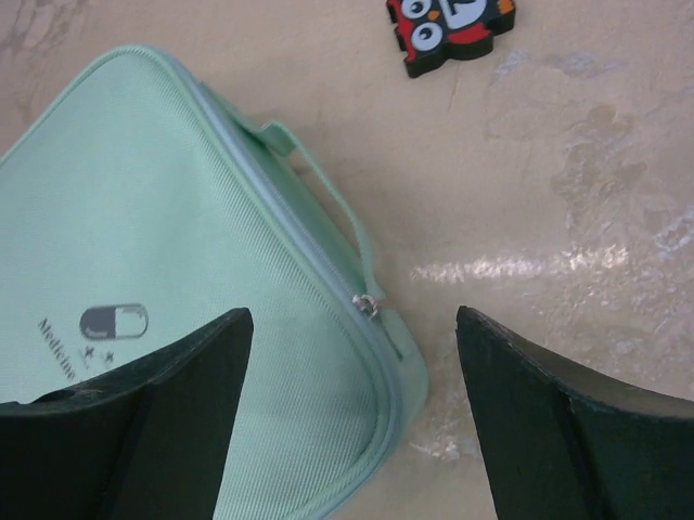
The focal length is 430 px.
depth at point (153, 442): 79 millimeters
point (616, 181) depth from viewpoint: 235 millimeters
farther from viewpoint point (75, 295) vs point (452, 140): point (452, 140)
